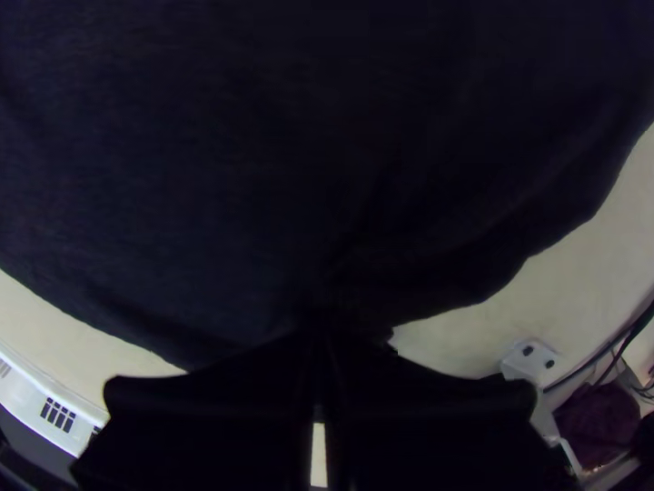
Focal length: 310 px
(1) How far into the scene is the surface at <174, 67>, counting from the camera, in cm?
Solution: Approx. 8.9 cm
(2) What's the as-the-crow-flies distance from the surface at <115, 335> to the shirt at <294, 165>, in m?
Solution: Approx. 0.149 m
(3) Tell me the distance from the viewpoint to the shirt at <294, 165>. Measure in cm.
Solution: Approx. 10.9 cm
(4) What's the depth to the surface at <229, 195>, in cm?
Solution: Approx. 11.4 cm
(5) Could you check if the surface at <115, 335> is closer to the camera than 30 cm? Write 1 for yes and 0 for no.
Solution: 1
